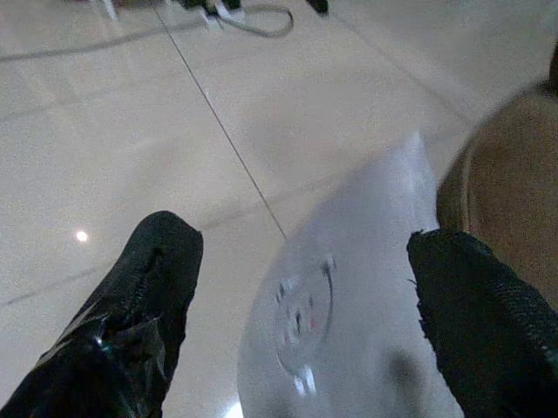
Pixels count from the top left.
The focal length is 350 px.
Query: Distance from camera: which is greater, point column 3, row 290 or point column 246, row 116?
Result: point column 246, row 116
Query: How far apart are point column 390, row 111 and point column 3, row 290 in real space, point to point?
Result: about 89.9 centimeters
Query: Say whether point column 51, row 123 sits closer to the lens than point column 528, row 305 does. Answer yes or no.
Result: no
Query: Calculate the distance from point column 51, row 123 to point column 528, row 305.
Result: about 106.0 centimeters
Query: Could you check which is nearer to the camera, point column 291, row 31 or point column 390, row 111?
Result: point column 390, row 111
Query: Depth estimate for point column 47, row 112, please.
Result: about 90.9 centimeters
